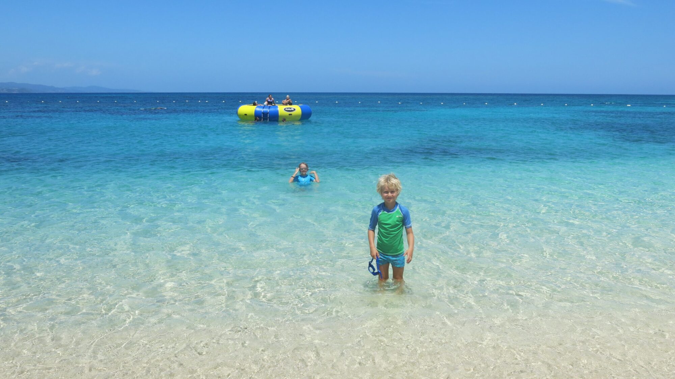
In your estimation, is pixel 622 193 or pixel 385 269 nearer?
pixel 385 269

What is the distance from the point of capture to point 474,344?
3914 millimetres

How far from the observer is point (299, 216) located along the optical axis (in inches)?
307

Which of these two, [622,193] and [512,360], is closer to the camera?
[512,360]

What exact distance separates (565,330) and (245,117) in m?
25.4

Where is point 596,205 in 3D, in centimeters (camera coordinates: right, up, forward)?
(500, -31, 848)

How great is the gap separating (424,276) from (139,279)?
343 cm

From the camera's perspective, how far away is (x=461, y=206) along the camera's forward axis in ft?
28.0

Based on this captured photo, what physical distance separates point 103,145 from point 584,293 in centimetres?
1758

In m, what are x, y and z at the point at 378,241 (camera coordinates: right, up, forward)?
(0.43, -0.54, 4.58)

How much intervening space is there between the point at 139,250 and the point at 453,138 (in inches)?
686

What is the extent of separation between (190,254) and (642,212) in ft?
25.5

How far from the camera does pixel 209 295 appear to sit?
4867 millimetres

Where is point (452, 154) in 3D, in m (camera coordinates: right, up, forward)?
(4.09, 1.24, 15.60)

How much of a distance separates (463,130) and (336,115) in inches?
626

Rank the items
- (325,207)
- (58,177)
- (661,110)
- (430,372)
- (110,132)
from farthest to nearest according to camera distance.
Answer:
(661,110), (110,132), (58,177), (325,207), (430,372)

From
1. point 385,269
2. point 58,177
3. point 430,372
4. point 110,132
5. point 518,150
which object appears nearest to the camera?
point 430,372

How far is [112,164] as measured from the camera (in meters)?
13.1

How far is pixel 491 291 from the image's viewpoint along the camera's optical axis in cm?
496

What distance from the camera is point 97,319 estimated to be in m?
4.34

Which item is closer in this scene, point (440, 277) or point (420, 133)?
point (440, 277)

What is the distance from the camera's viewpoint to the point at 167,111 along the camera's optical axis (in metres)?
42.4

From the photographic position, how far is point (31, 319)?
4.31 meters
